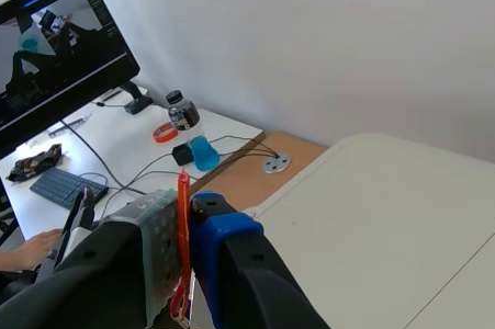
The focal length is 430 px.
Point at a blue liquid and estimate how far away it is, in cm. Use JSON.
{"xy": [205, 158], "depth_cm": 115.8}
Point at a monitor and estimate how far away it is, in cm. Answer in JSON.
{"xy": [20, 67], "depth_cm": 129.8}
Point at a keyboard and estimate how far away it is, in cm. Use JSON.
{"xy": [57, 185], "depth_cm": 141.8}
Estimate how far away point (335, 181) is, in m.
0.604
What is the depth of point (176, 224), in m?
0.123
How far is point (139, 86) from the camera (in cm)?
186.9
